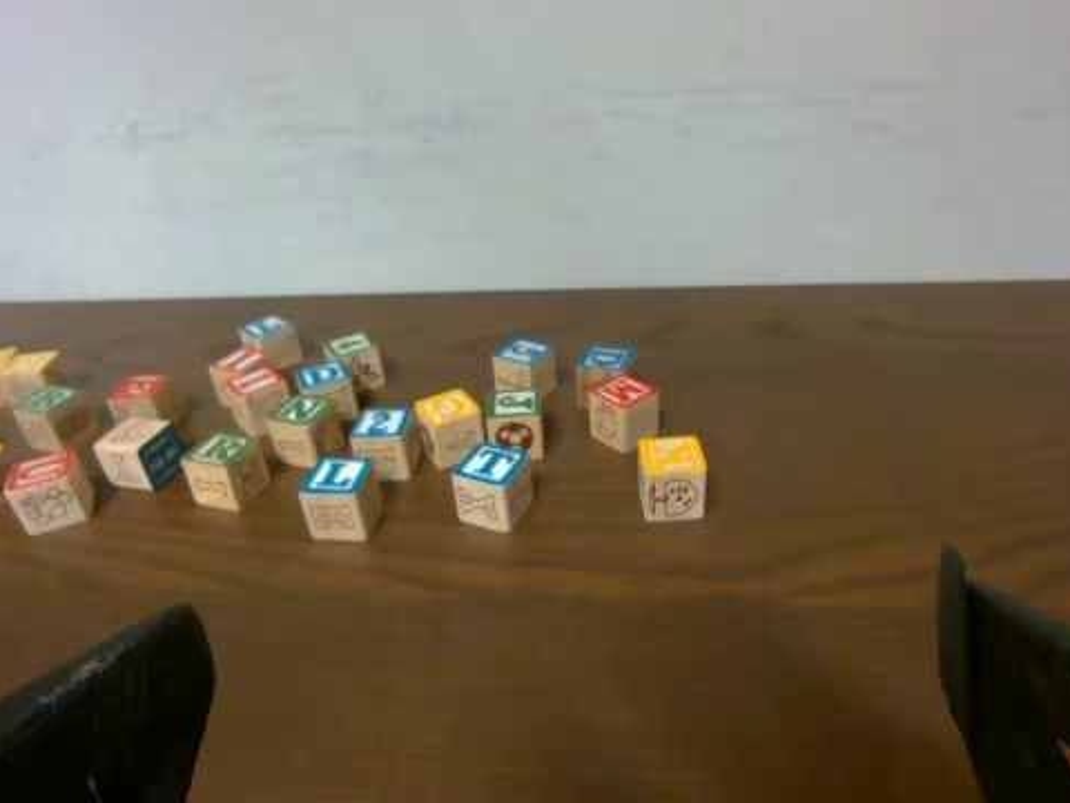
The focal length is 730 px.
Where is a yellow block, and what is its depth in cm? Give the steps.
Position in the image: (672, 456)
Edges: (643, 457), (703, 452)
Apparent size = sqrt((703 - 643)^2 + (457 - 452)^2) = 60 px
Actual size ≈ 3.0 cm
Depth = focal length * actual size / apparent size = 730 * 3.0 / 60 = 36.5 cm
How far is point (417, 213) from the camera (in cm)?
60.5
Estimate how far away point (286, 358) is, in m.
0.527
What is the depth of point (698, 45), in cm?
52.2
